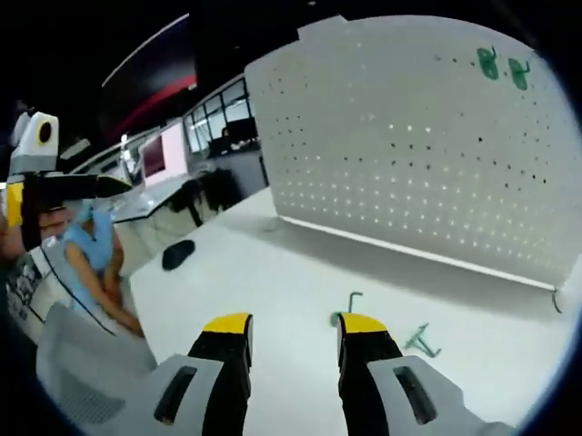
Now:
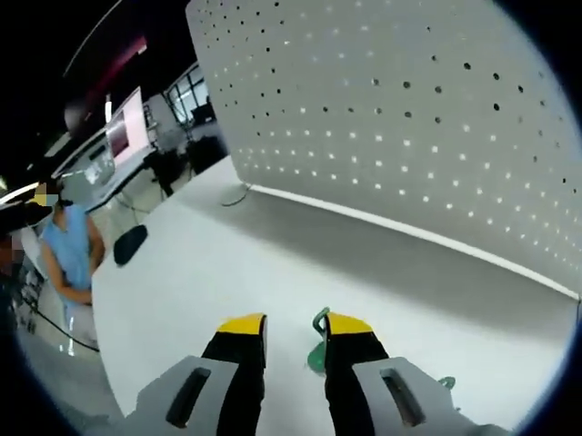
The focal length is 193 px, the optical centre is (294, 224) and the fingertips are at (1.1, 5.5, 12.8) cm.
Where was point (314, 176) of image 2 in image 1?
[336, 215]
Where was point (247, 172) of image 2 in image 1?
[285, 208]
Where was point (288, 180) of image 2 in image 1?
[316, 215]
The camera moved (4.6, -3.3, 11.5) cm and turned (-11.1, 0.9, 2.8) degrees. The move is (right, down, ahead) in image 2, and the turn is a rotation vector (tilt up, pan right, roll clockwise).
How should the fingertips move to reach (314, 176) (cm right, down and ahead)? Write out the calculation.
In image 1: (336, 215)
Lens distortion: small
With the camera's turn undone = (336, 215) rotated by (11.1, -0.9, -2.8) degrees = (333, 175)
Parallax in x = 333 - 314 = 19 px
Pixels from centre = 333 - 294 = 39 px
Depth = (focal length * move right - pixels from centre * move ahead) / parallax = (193 * 4.6 - 39 * 11.5) / 19 = (887.8 - 448.5) / 19 = 439.3 / 19 = 23.1 cm
Right of the camera: about 2.4 cm
Down from the camera: about -6.0 cm
From the fingertips = (right, down, depth) - fingertips = (2.4, -6.0, 23.1) - (1.1, 5.5, 12.8) = (1.3, -11.5, 10.3) cm
Between the fingers? no
